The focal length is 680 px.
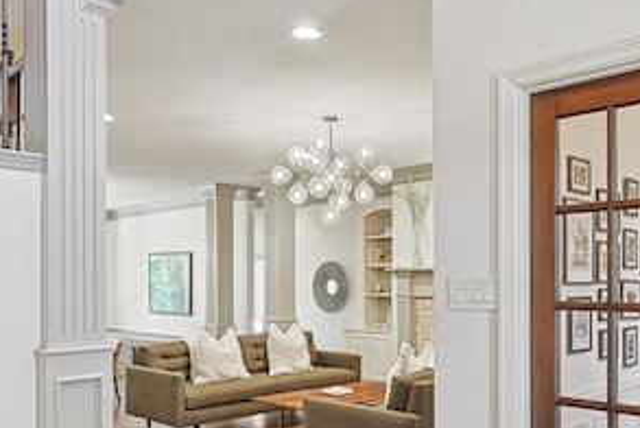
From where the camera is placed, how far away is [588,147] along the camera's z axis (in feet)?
7.58

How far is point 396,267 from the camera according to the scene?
7.84 m

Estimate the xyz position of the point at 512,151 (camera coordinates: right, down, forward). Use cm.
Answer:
(67, -21, 239)

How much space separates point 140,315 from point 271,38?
8333 millimetres

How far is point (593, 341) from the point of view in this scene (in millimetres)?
2233

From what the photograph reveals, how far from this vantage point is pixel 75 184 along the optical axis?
10.4 feet

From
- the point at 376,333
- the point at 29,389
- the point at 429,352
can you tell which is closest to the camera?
the point at 29,389

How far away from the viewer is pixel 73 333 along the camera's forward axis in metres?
3.08

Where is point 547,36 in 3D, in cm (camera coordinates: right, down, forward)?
(77, -60, 236)

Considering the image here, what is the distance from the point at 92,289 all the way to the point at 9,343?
1.37ft

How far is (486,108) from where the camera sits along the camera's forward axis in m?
2.50

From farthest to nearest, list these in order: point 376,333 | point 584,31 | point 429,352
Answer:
point 376,333 > point 429,352 > point 584,31

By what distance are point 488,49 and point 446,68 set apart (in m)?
0.18

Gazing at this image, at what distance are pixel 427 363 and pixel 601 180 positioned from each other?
263cm

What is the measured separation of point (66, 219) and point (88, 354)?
0.62 meters

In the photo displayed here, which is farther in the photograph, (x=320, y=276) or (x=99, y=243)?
(x=320, y=276)

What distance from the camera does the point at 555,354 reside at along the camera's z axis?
2316 mm

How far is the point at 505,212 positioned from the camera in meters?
2.38

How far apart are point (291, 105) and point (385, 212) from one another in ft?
11.8

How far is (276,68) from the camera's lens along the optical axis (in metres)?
4.33

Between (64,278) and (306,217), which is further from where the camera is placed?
(306,217)

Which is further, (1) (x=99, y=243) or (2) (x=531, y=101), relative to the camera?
(1) (x=99, y=243)

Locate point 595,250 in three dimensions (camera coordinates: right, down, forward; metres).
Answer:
(0.92, 0.12, 2.25)
